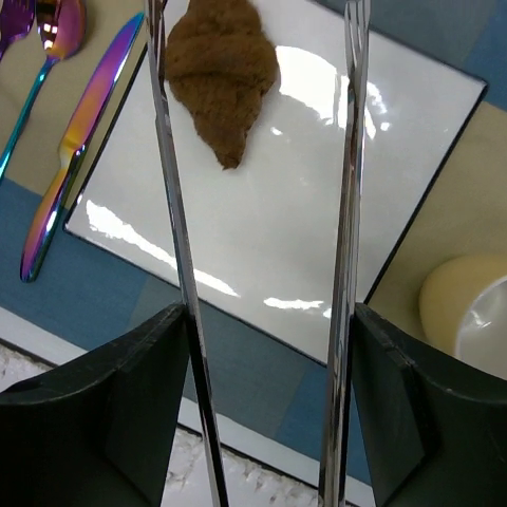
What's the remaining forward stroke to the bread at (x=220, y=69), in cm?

About 16cm.

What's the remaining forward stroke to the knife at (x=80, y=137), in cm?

About 18cm.

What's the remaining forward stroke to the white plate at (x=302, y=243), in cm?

About 11cm.

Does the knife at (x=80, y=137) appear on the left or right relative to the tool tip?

Left.

